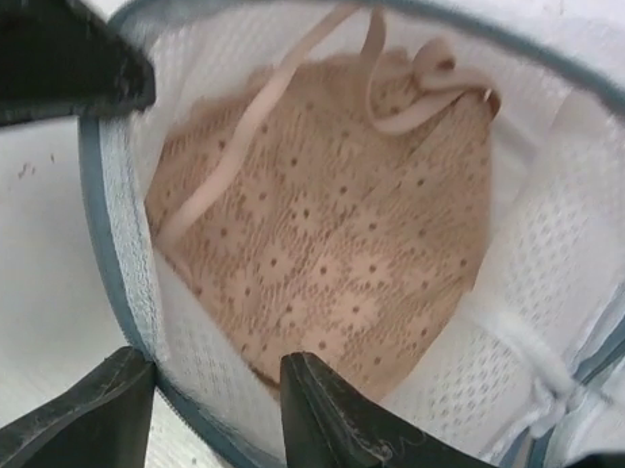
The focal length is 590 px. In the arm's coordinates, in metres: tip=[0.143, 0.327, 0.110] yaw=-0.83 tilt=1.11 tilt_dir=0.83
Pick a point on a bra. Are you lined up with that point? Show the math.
Bra: at (333, 223)
Where the gripper would land if it went straight down: (214, 362)
Offset right in the image ≈ 0.033 m
Offset up in the image ≈ 0.072 m
Image right, in the arm's axes = (cos(yaw), sin(yaw)) = (cos(-0.83), sin(-0.83)) = (0.675, -0.738)
Image up, in the arm's axes = (-sin(yaw), cos(yaw)) = (0.738, 0.675)
Move = offset right × image right + offset up × image up = 0.033 × (0.675, -0.738) + 0.072 × (0.738, 0.675) = (0.075, 0.024) m
Goal = tip + move = (0.143, 0.327) + (0.075, 0.024) = (0.218, 0.351) m
Length of the move = √(0.075² + 0.024²) = 0.079 m
Lined up (within 0.02 m)? 0.079 ≥ 0.02, so no
